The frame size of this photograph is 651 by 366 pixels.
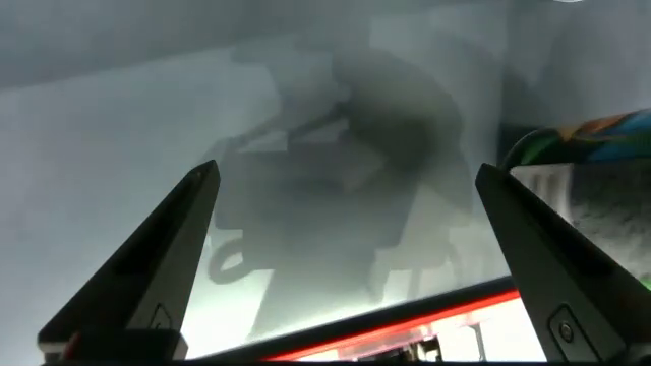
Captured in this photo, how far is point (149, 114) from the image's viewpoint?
0.14m

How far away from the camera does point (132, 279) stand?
7.5 centimetres

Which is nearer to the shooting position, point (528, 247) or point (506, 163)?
point (528, 247)

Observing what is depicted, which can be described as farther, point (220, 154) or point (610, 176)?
point (220, 154)

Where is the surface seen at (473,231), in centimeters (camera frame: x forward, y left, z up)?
(14.9, -6.7, -1.8)

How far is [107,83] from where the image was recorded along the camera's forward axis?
13.9cm

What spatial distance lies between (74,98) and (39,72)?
0.02m

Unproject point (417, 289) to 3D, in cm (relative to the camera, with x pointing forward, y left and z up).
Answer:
(15.0, -4.2, -4.4)

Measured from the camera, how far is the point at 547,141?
130mm

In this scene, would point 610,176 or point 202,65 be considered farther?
point 202,65

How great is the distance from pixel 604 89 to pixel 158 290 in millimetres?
197

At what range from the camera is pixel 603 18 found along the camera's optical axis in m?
0.15

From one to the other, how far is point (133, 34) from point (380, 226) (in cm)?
13.5

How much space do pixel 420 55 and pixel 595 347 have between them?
4.80 inches

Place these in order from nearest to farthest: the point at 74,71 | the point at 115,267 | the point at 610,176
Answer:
1. the point at 115,267
2. the point at 610,176
3. the point at 74,71

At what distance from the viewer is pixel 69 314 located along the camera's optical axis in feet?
0.22

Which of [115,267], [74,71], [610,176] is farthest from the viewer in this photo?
[74,71]

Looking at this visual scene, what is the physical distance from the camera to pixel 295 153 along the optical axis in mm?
144

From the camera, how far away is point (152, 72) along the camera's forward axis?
0.459ft

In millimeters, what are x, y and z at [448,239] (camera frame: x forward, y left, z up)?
(148, -55, -22)

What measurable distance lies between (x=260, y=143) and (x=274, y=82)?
0.03 m

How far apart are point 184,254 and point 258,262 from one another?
0.05 m

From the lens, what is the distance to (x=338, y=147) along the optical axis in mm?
145
